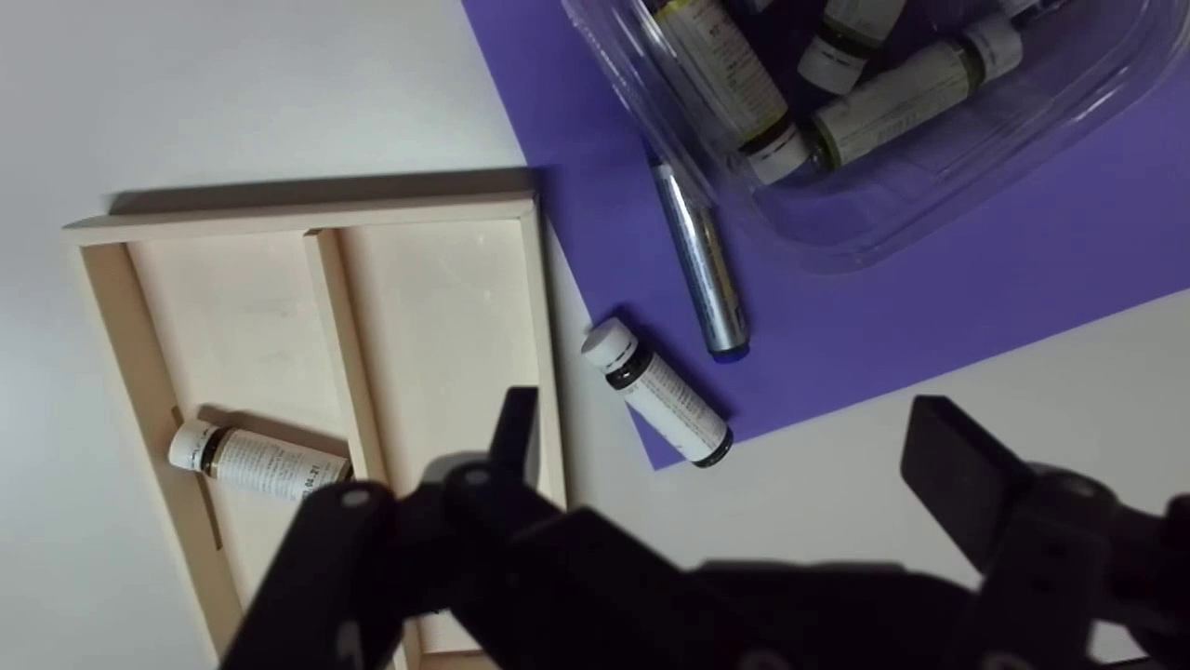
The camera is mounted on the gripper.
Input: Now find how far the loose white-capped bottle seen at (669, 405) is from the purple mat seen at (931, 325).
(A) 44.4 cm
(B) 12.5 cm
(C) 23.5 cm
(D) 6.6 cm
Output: B
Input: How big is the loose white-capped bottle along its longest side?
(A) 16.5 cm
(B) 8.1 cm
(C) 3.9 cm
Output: B
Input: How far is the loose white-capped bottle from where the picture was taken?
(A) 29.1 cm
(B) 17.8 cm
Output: A
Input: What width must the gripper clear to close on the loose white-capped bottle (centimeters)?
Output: 2.4 cm
